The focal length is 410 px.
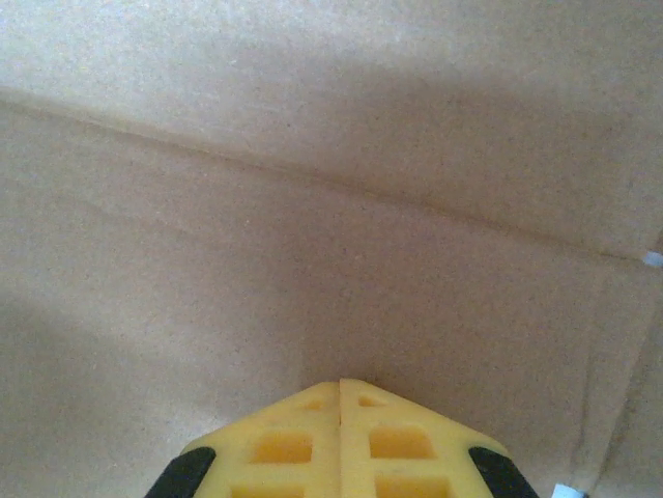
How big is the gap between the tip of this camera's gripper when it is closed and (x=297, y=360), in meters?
0.015

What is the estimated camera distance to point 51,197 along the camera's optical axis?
110mm

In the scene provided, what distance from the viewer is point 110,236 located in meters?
0.107

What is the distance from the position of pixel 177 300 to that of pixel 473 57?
0.297 ft

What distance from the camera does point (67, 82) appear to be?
0.107 m

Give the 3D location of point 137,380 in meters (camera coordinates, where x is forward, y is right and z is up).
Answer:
(0.107, -0.051, -0.033)

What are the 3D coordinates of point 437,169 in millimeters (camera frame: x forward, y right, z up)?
(91, 24, 19)

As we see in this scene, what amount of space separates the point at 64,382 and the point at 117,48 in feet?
0.296

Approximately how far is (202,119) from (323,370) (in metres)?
0.068

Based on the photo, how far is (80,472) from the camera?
11.2cm

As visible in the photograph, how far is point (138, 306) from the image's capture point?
0.349ft

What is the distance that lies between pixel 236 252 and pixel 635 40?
0.098 m

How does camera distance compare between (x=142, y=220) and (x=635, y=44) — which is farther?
(x=142, y=220)

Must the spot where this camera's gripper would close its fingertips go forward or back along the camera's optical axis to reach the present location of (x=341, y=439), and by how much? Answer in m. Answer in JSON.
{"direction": "back", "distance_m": 0.027}

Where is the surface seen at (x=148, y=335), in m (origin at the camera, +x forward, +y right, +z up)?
(0.106, -0.048, -0.021)

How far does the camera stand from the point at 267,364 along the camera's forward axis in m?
0.101

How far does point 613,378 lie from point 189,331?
3.89 inches

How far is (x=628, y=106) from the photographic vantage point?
0.084 m

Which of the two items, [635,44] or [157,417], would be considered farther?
[157,417]

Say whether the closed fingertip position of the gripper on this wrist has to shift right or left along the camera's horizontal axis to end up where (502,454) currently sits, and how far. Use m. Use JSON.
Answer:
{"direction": "right", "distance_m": 0.024}

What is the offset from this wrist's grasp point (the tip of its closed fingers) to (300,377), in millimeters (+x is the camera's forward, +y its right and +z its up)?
(6, -9, 4)

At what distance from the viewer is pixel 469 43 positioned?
0.089 metres

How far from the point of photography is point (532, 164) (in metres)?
0.088

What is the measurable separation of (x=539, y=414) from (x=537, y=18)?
86 millimetres
